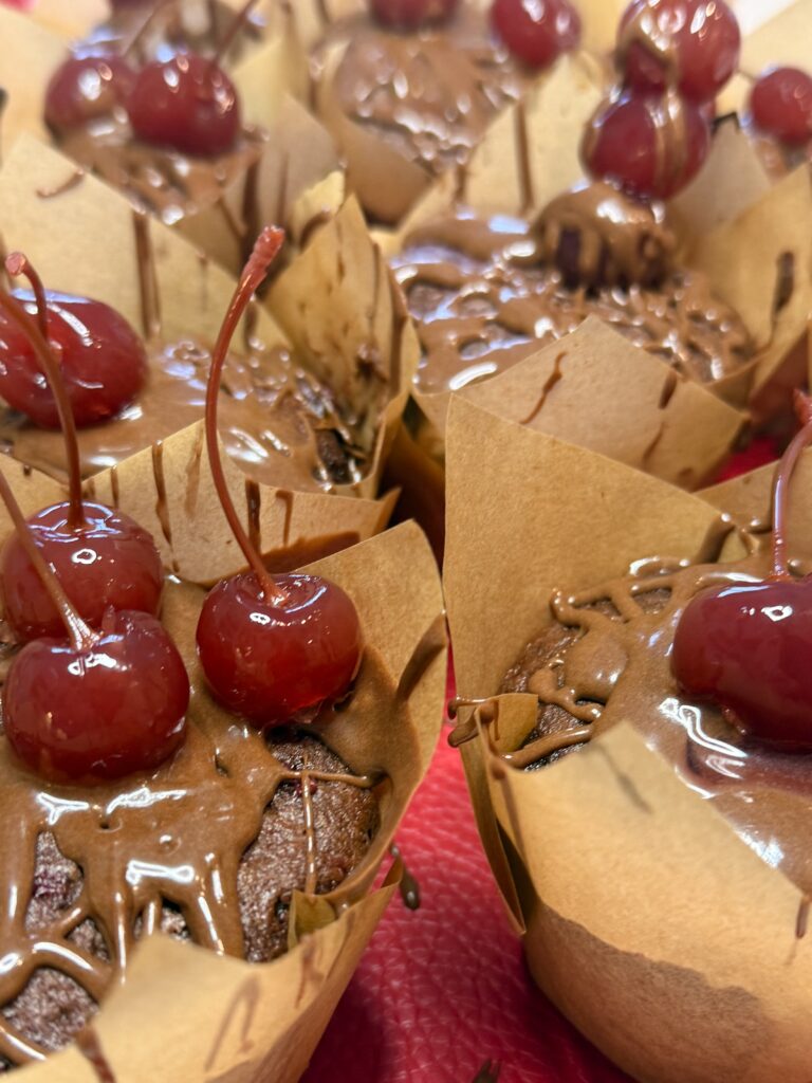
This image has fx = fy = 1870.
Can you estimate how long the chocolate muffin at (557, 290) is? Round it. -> Approx. 0.06 metres.
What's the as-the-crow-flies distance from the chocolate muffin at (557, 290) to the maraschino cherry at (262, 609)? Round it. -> Approx. 0.12 metres.
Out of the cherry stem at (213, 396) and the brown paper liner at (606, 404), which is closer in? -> The cherry stem.
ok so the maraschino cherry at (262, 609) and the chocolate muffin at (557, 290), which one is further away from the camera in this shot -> The chocolate muffin.
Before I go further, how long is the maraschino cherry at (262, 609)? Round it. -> Approx. 0.06 metres.
